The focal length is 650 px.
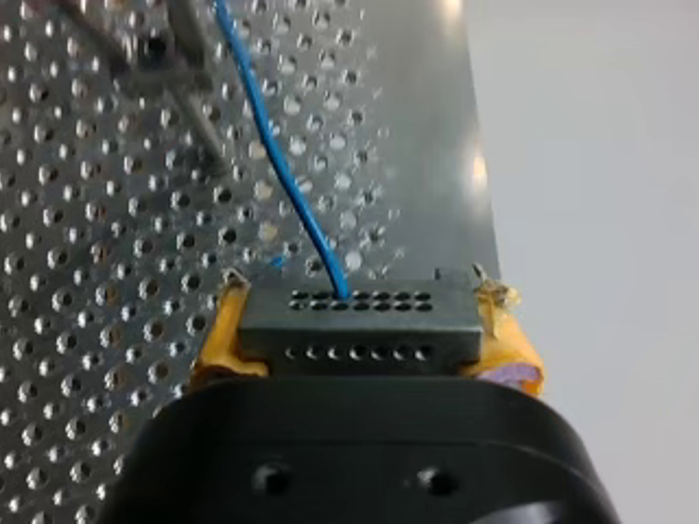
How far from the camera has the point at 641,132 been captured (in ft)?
1.158

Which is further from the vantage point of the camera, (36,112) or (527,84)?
(527,84)

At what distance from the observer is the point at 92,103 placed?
1.053ft

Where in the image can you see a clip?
[188,90]

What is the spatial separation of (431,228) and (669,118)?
0.149 m

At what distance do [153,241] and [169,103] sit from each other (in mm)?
68

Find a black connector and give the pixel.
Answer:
(357, 326)

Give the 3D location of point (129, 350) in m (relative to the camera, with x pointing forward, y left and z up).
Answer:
(0.315, 0.105, -0.042)

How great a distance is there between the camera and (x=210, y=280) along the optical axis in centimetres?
31.9

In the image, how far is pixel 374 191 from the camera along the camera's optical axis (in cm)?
32.7

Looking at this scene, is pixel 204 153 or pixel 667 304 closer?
pixel 204 153

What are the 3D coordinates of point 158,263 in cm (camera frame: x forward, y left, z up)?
(31.8, 9.2, -0.1)

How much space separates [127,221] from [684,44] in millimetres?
311

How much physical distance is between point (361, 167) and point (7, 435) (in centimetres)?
21.1

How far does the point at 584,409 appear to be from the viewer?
0.333 m

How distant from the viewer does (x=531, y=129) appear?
0.347 metres

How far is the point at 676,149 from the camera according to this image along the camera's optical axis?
0.353m

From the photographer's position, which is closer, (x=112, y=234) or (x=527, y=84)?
(x=112, y=234)

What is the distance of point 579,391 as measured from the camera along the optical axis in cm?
33.4

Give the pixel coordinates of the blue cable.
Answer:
(280, 164)
